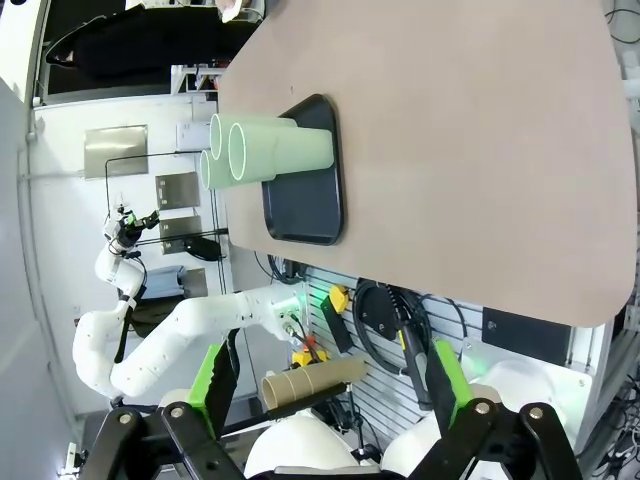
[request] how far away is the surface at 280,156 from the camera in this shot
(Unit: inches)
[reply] Roughly 20.7 inches.
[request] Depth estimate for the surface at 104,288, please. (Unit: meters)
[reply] About 3.837 meters from the camera.
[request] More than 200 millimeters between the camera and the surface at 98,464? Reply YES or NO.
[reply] NO
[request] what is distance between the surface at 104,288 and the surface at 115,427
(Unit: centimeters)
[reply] It's about 455.8 centimeters.
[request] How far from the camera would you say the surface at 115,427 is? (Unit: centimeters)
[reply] 8.4 centimeters from the camera.
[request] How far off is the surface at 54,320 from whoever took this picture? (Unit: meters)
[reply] It's roughly 3.534 meters from the lens.
